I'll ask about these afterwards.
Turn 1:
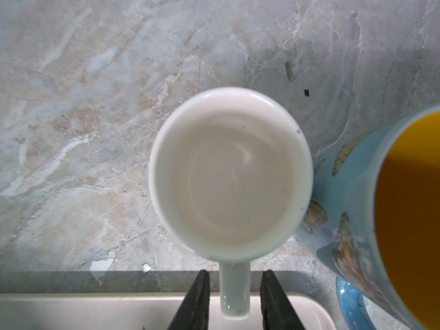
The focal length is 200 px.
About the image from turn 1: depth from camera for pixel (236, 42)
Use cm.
20.2 centimetres
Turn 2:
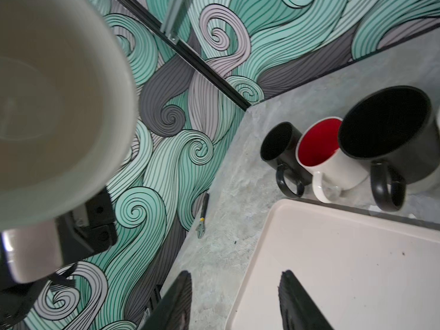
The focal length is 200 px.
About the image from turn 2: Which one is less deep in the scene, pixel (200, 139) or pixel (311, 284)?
pixel (311, 284)
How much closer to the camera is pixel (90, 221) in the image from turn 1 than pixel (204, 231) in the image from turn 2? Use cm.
44.2 centimetres
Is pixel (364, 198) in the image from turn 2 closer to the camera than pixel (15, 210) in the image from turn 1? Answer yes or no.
no
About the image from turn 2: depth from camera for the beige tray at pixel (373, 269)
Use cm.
22.8 centimetres
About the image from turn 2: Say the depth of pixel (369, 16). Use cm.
38.1 centimetres
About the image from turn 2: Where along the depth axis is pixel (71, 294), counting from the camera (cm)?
62.2 centimetres
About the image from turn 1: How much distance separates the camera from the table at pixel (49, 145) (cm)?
19.6 centimetres
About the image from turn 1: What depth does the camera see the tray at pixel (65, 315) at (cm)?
17.3 centimetres
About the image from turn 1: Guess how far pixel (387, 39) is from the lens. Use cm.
19.5 centimetres
